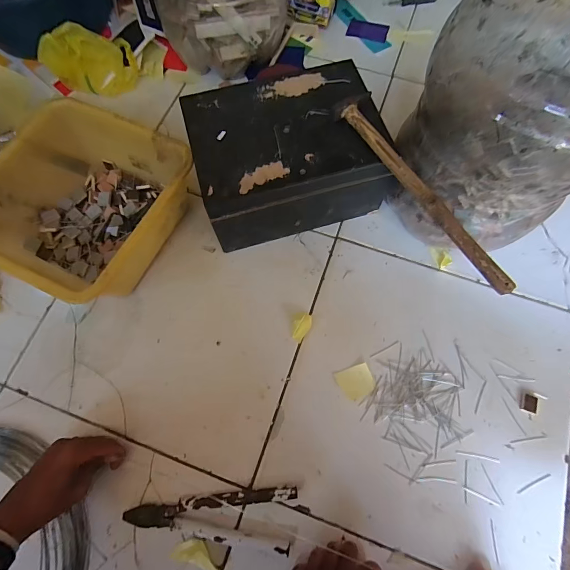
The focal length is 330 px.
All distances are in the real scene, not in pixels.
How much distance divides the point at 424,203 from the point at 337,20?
57.0 centimetres

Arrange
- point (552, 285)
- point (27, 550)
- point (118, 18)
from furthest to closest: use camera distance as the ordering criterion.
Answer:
point (118, 18)
point (552, 285)
point (27, 550)

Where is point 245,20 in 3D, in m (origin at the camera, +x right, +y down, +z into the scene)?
(-0.067, -0.451, 0.568)

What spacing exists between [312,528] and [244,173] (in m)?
0.475

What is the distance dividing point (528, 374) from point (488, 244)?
0.662 feet

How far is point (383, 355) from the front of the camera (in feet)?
1.645

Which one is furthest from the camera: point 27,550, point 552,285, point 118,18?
point 118,18

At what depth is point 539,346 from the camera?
0.501 m

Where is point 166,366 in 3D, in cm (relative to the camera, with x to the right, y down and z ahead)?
(-17.8, 12.3, 50.3)

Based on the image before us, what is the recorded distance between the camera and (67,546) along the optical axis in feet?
1.359

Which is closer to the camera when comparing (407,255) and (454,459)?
(454,459)

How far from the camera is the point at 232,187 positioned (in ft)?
1.460

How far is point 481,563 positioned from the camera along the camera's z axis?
0.417 meters

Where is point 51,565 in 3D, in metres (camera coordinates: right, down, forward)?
(-0.282, 0.339, 0.403)

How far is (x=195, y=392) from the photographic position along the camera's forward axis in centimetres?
49.1

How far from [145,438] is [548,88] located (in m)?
0.593

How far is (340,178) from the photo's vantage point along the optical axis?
458 millimetres

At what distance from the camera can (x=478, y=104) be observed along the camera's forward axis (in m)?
0.319

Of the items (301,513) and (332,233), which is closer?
(301,513)

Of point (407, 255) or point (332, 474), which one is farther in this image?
point (407, 255)

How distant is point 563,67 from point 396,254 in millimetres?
316

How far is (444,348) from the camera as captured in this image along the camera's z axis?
1.655ft

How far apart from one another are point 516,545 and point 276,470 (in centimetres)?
31.8
